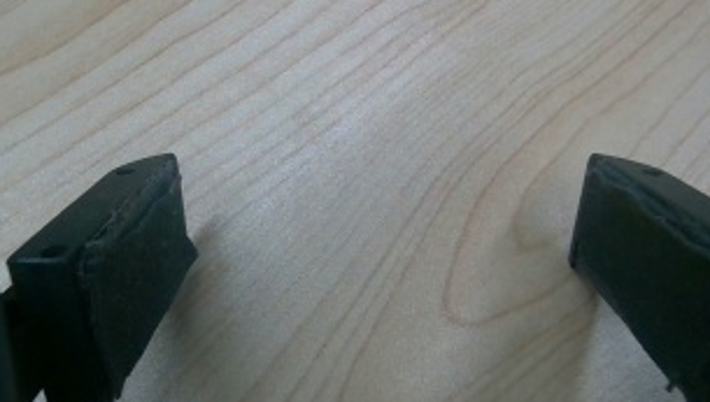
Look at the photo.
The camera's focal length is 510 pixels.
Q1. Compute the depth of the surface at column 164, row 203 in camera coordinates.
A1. about 7.8 cm

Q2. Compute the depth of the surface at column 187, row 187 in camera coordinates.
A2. about 10.7 cm

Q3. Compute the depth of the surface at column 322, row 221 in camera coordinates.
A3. about 10.4 cm

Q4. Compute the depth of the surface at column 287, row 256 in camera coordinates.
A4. about 10.1 cm

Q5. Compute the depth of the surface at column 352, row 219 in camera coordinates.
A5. about 10.5 cm

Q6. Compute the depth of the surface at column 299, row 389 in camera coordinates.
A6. about 9.1 cm

